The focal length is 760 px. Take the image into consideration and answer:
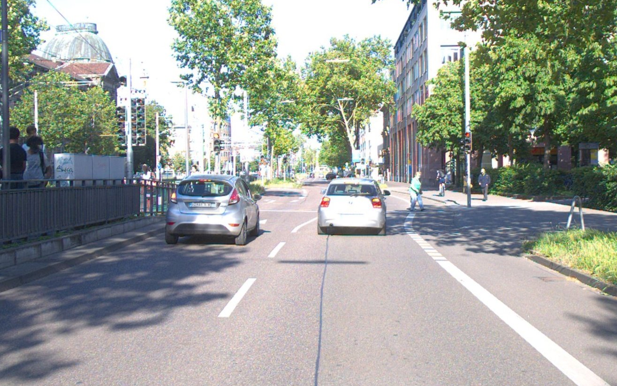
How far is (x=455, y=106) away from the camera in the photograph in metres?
54.2

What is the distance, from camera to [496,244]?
675 inches

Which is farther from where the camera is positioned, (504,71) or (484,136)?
(484,136)

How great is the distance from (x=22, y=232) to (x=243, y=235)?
493 centimetres

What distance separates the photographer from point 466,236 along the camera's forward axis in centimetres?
1919

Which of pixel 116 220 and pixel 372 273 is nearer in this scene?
pixel 372 273

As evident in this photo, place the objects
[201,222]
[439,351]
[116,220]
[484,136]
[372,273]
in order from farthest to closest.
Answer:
[484,136]
[116,220]
[201,222]
[372,273]
[439,351]

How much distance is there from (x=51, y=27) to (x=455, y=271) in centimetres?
3117

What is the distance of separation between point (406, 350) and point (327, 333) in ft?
3.30

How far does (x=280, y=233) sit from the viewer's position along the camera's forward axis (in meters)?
19.6

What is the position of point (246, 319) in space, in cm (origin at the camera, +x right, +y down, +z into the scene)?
(-66, 129, 818)

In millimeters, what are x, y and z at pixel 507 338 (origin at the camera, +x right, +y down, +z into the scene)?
(1892, 1320, 7130)

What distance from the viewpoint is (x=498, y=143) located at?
5445 cm

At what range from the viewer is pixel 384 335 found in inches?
289

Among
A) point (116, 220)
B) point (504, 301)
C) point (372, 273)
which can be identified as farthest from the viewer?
point (116, 220)

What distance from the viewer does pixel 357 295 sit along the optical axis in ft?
31.8

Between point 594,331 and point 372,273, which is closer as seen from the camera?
point 594,331

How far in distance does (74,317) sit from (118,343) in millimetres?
1506

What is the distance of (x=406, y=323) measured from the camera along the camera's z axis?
7.91m

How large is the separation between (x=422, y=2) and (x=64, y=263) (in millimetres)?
6777

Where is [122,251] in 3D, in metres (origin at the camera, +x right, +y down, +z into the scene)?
(-3.53, 1.07, 14.70)

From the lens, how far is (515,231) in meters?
19.6

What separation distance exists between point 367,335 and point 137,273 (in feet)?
18.0
